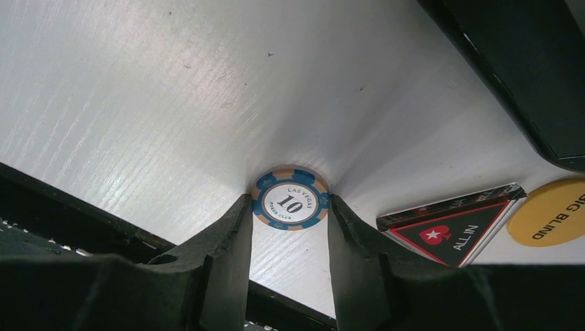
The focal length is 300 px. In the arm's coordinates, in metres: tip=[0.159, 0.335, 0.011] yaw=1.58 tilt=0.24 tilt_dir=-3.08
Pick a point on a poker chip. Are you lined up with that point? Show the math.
Poker chip: at (289, 192)
Where the gripper would land: (291, 199)
Gap right in the picture ~ -0.001 m
Gap up in the picture ~ 0.007 m
Picture right, in the arm's axes = (cos(yaw), sin(yaw)) = (cos(1.58), sin(1.58)) = (-0.009, 1.000)
Picture up, in the arm's axes = (-sin(yaw), cos(yaw)) = (-1.000, -0.009)
Move = gap right * picture right + gap up * picture up = -0.001 * (-0.009, 1.000) + 0.007 * (-1.000, -0.009) = (-0.007, -0.001) m
Target = tip + move = (0.159, 0.335) + (-0.007, -0.001) = (0.152, 0.334) m
Distance to move = sqrt((-0.007)**2 + (-0.001)**2) = 0.007 m
Lined up (within 0.02 m)? 0.007 < 0.02, so yes
